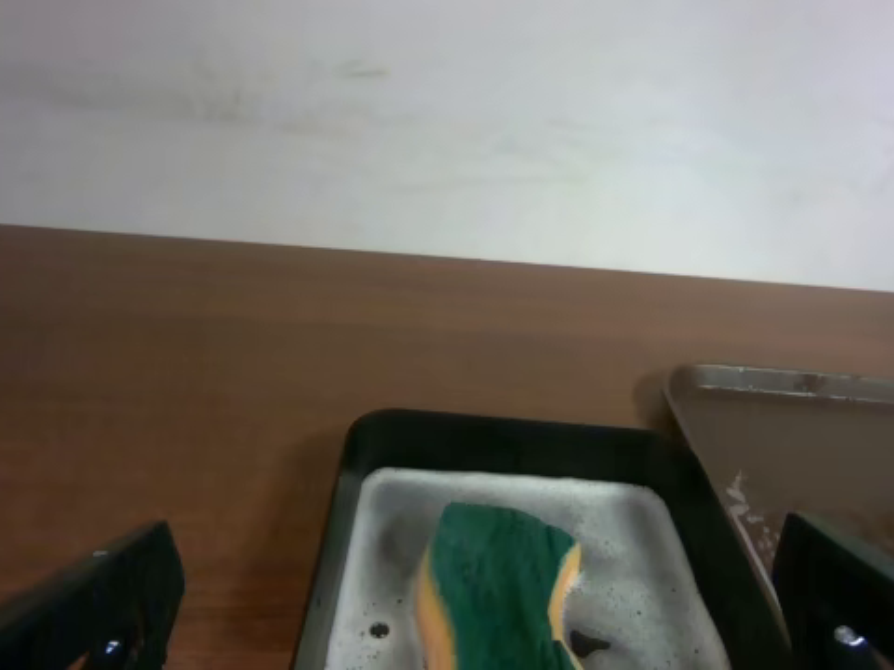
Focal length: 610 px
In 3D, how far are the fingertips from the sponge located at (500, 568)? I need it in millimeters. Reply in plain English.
Distance from the claw tips to the sponge located at (500, 568) is estimated at 178mm.
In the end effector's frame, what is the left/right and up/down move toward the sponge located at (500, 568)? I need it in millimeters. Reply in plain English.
In the end effector's frame, pointing the fingers straight at the sponge located at (500, 568) calls for a shift of 8mm right and 132mm down.
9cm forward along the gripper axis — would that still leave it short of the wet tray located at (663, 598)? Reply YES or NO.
YES
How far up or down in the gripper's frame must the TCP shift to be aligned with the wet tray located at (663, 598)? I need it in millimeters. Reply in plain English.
The gripper's vertical error to the wet tray located at (663, 598), expressed in its own frame, is 170mm down.
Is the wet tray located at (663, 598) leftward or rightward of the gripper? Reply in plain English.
From the hand's current position, the wet tray located at (663, 598) is to the right.
